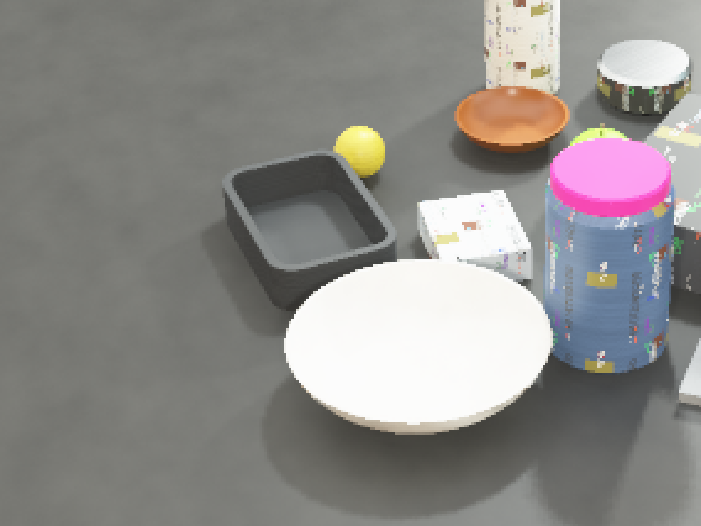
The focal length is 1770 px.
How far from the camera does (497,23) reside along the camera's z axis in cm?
153.3

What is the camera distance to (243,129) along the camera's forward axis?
5.133 ft

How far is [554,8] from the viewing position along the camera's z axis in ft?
5.01

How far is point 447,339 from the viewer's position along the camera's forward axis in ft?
4.25

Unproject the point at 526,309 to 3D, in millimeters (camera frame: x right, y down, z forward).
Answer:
(127, 34, 1270)

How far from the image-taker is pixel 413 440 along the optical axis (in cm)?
121.3

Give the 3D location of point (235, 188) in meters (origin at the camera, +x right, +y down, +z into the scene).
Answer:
(-0.092, -0.060, 1.438)

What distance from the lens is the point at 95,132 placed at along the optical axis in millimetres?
1574

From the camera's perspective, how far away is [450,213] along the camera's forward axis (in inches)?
54.57

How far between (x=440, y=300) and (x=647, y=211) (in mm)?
194

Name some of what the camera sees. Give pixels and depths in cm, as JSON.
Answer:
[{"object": "bowl", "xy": [418, 344], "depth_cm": 129.3}, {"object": "can", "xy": [642, 77], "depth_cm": 153.3}, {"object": "ball", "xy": [361, 149], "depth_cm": 146.1}, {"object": "box", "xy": [477, 233], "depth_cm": 136.2}]

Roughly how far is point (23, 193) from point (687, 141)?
0.55 m

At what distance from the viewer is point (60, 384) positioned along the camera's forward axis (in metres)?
1.29
